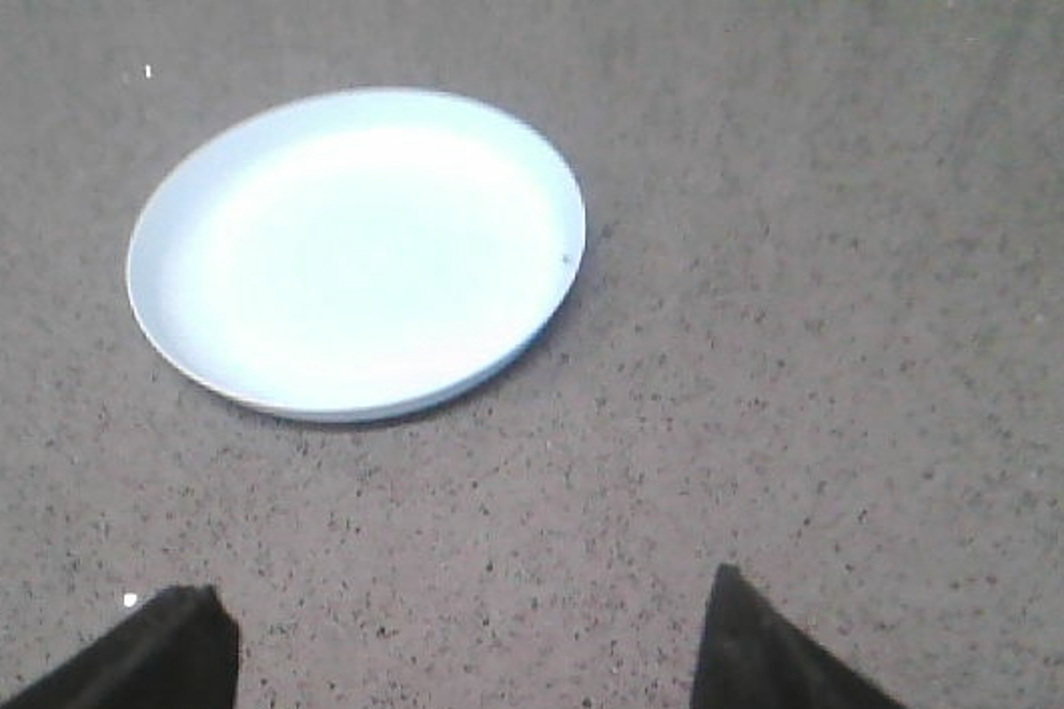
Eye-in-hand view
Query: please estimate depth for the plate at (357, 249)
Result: Approx. 41.4 cm
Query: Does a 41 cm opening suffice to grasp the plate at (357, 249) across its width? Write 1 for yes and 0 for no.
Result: 1
